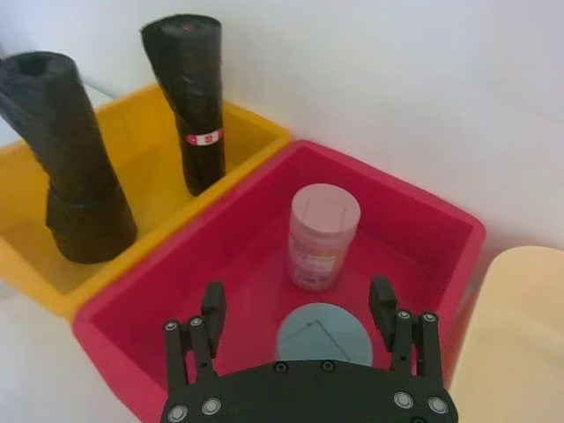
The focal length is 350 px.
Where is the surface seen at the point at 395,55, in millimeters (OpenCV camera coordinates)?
(80, -112, 247)

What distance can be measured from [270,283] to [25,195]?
8.84 inches

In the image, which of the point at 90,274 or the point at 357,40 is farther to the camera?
the point at 90,274

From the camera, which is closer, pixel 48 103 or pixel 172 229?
pixel 48 103

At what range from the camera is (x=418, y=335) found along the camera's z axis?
14.5 cm

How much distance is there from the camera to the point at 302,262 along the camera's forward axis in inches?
10.30

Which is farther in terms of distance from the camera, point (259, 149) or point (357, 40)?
point (259, 149)

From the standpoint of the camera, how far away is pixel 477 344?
0.267 metres

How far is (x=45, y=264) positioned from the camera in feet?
0.928

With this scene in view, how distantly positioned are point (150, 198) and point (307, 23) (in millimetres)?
219

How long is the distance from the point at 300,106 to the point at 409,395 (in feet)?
0.868

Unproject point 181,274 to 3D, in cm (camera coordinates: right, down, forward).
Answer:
(-7.3, 4.5, 24.9)

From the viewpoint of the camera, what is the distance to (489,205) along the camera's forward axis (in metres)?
0.269

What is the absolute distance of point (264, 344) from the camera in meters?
0.257

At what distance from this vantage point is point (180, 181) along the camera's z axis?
0.368m

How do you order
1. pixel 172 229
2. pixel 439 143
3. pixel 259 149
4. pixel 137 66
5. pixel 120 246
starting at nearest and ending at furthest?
1. pixel 172 229
2. pixel 439 143
3. pixel 120 246
4. pixel 259 149
5. pixel 137 66

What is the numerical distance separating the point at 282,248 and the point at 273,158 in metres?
0.082

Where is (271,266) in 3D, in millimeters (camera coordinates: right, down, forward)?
(-10, 48, 301)

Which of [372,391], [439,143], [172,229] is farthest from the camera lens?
[439,143]

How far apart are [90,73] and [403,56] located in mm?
445

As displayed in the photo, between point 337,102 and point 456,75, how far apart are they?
0.310ft

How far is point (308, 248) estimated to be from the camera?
0.809ft

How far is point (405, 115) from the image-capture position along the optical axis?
10.52 inches
